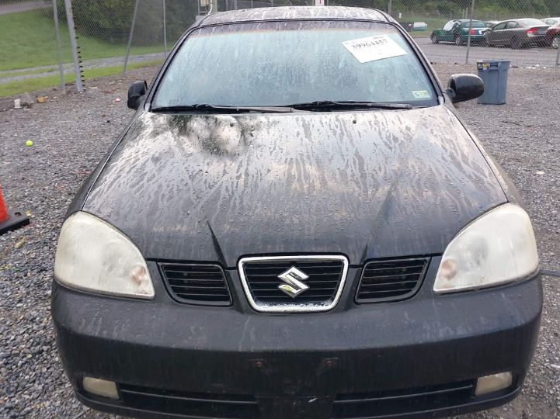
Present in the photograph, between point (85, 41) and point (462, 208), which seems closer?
point (462, 208)

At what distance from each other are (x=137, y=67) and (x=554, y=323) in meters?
15.1

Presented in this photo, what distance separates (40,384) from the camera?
2.29m

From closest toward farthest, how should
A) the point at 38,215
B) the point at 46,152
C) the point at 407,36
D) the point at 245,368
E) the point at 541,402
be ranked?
the point at 245,368
the point at 541,402
the point at 407,36
the point at 38,215
the point at 46,152

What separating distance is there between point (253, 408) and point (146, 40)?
1554cm

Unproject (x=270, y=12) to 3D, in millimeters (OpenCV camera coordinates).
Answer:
(-63, -1322, 3375)

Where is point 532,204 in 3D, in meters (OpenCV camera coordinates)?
(2.13, -0.04, 4.30)

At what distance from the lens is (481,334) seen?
1.56 metres

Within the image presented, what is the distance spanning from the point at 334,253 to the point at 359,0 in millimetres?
24963

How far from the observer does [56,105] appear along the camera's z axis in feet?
32.1

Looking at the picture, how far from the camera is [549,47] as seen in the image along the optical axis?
20529 millimetres

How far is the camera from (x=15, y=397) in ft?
7.25

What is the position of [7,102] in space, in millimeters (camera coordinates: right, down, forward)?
(-5232, -2049, 9693)

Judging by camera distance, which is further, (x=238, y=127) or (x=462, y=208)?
(x=238, y=127)

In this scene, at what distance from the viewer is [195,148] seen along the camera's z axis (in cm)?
218

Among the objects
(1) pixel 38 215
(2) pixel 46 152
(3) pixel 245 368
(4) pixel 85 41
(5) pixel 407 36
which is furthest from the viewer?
(4) pixel 85 41

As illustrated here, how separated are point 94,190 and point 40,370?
0.99 metres

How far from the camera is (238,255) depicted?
1.62 meters

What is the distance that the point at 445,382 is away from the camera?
1.59 m

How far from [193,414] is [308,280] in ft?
1.87

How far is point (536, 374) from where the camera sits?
2314mm

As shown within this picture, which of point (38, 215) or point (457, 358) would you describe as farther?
point (38, 215)

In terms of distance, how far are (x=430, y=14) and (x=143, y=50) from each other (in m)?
18.3
